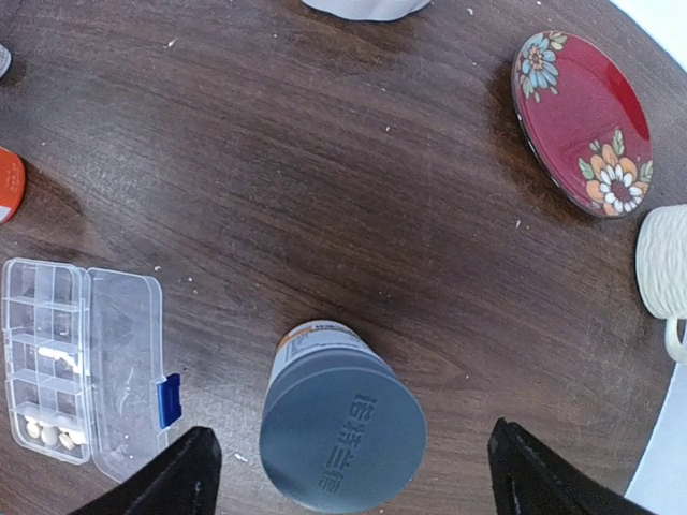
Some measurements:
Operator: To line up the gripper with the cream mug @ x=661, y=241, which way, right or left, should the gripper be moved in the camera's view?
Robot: right
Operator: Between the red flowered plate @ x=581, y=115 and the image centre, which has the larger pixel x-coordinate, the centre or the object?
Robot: the object
